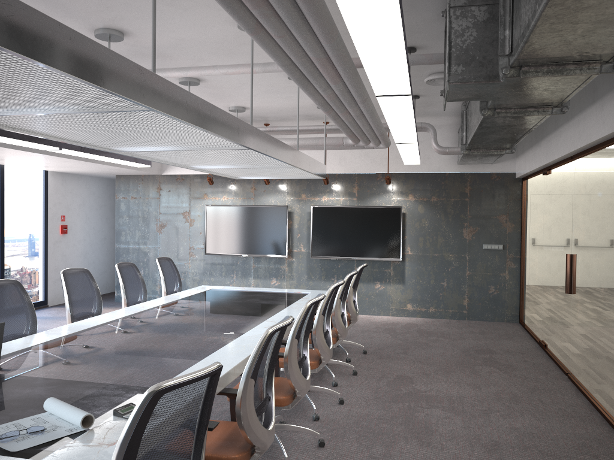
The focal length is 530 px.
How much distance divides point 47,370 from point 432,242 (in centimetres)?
706

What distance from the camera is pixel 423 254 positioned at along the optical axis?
30.4 ft

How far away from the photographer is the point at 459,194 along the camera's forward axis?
9.13 m

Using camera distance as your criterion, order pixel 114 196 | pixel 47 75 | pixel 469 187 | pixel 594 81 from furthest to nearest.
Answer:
pixel 114 196 > pixel 469 187 > pixel 594 81 > pixel 47 75

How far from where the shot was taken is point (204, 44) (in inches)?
197

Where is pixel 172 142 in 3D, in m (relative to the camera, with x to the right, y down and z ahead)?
(-1.08, -0.70, 4.27)

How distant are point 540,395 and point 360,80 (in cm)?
353

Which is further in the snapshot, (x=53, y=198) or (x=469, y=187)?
(x=53, y=198)

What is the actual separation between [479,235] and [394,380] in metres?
4.21

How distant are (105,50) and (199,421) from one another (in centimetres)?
168

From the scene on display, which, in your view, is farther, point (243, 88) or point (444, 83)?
point (243, 88)

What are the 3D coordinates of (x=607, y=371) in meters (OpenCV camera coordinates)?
(2.63, 1.24, 4.65)

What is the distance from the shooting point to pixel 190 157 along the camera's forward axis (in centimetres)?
528

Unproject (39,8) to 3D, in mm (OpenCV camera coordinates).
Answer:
(-2108, -1749, 4197)

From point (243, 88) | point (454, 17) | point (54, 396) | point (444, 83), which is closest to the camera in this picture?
point (54, 396)

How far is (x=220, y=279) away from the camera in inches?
398

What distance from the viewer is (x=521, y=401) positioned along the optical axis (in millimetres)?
5075

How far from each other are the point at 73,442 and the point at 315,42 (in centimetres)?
256

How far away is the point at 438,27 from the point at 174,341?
338 cm

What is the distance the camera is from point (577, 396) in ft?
17.2

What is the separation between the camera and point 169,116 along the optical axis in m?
3.04

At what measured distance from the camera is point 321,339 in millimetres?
4624

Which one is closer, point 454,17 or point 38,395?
point 38,395
